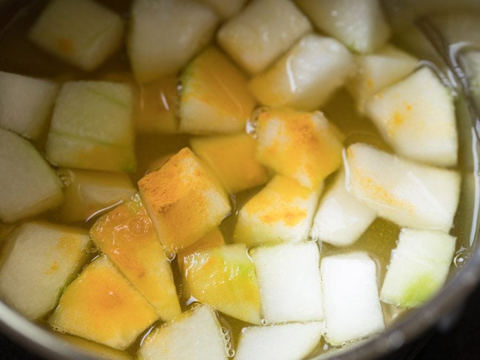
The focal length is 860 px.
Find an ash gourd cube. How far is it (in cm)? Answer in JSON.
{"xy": [137, 255], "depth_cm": 23.9}
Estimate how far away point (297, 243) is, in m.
0.245
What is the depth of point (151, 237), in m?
0.242
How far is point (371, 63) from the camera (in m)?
0.266
